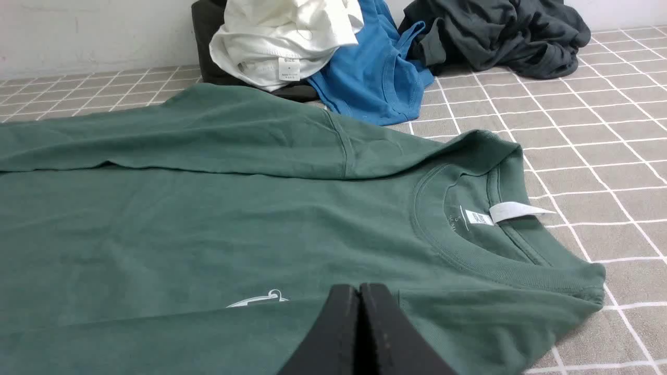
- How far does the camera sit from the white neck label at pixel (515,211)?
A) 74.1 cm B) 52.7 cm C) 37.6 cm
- C)
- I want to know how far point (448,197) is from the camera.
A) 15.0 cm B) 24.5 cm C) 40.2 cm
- C)
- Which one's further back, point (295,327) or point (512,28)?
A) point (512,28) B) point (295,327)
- A)
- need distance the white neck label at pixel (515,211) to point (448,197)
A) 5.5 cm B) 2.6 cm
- A)
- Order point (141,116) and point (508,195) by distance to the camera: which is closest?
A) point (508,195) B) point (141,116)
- A)
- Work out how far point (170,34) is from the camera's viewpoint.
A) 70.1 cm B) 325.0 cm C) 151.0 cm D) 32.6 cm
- A)
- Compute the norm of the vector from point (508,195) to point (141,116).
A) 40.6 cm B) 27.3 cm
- A)
